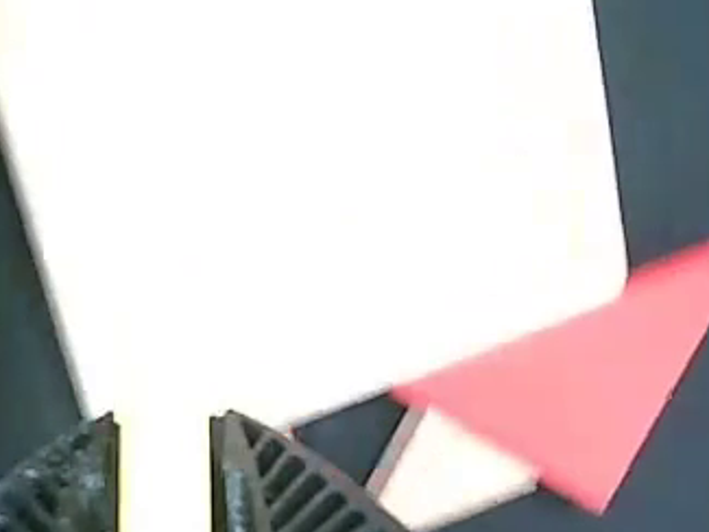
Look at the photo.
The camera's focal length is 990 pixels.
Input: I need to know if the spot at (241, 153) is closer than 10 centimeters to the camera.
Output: no
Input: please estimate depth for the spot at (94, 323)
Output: The spot at (94, 323) sits about 18.4 centimeters away.
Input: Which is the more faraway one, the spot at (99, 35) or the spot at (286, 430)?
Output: Probably the spot at (286, 430).
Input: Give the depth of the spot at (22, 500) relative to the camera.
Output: The camera is 10.5 centimeters from the spot at (22, 500).
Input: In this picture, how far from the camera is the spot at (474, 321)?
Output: Approximately 22.3 centimeters.
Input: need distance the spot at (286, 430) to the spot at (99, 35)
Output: Straight line: 8.9 centimeters.
